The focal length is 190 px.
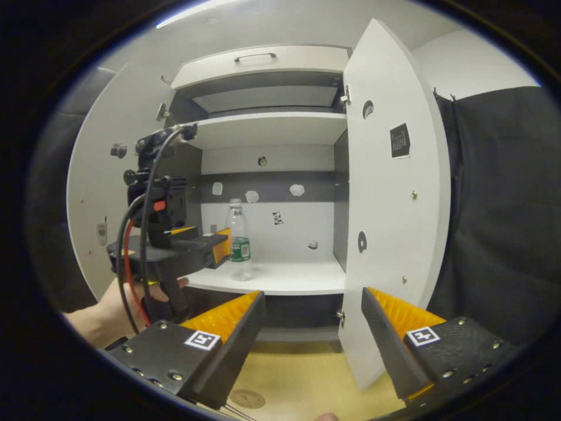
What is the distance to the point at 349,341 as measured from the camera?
351 millimetres

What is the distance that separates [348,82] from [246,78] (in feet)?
0.960

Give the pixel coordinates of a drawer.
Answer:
(263, 61)

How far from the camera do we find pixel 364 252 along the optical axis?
1.018 feet

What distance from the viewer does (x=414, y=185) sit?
16.3 cm

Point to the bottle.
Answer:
(238, 240)

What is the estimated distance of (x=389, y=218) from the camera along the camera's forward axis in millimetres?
223

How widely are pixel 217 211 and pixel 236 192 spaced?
114 mm

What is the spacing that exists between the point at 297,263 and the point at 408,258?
0.481 meters

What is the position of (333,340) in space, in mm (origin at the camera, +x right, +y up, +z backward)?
(162, -508, -479)

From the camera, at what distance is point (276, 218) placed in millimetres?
681

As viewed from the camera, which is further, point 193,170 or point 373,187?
point 193,170

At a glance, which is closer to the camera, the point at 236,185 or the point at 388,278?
the point at 388,278

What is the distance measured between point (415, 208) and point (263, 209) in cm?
55.6

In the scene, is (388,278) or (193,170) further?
(193,170)

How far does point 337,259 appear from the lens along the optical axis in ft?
2.032

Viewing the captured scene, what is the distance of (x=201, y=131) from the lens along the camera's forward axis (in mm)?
462

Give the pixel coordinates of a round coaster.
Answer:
[247,399]

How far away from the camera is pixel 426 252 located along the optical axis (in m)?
0.141

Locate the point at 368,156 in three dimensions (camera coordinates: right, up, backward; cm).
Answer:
(14.7, 10.6, -28.3)
